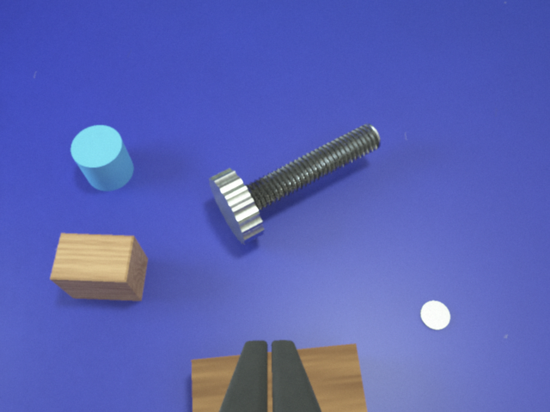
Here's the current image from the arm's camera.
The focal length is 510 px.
am i right that the block at (x=320, y=366) is further from camera than the coin at (x=435, y=315)
Yes or no?

no

am i right that the point at (x=517, y=397) is further from camera than the point at (x=326, y=102)
Yes or no?

no

am i right that the point at (x=477, y=58) is further from camera than the bolt at (x=285, y=180)
Yes or no?

yes

